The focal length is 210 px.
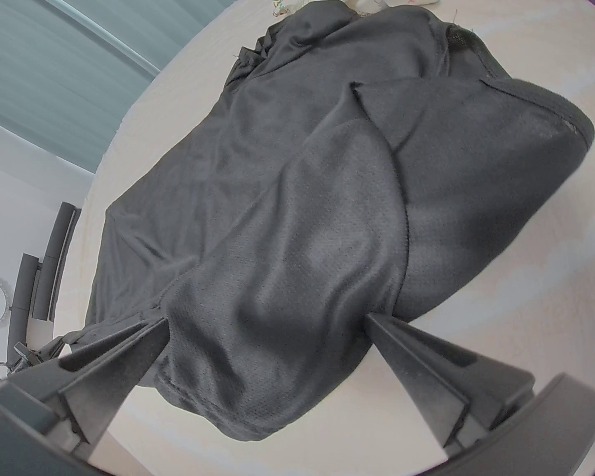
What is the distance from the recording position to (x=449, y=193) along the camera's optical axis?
9.2 centimetres

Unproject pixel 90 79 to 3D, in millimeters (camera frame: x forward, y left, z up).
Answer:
(831, 1483, 1148)

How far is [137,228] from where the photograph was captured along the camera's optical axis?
244 mm

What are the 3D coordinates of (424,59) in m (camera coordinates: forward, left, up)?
(0.109, -0.095, 0.118)

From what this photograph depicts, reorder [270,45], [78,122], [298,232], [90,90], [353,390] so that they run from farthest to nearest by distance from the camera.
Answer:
[78,122] > [90,90] > [270,45] > [298,232] > [353,390]

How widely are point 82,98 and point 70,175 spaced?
0.993 meters

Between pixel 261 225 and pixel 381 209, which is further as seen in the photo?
pixel 261 225

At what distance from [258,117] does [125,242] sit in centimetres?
26.6

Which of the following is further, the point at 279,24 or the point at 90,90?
the point at 90,90

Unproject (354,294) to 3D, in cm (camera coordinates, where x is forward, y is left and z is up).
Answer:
(10.2, -2.8, -2.7)

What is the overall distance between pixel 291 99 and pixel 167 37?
1.546 metres

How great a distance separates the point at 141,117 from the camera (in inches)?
21.36

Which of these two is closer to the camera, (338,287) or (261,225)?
(338,287)

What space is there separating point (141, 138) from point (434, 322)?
2.069ft

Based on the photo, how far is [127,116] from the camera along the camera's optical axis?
84.4cm

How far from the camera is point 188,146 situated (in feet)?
0.757

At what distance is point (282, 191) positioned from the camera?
0.445 feet

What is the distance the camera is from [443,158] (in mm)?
96

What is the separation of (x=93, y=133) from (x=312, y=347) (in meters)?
2.399

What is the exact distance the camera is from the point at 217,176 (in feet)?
0.586

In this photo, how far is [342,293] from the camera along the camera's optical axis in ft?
0.342

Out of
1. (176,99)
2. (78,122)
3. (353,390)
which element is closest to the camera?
(353,390)

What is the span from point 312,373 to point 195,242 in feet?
0.442
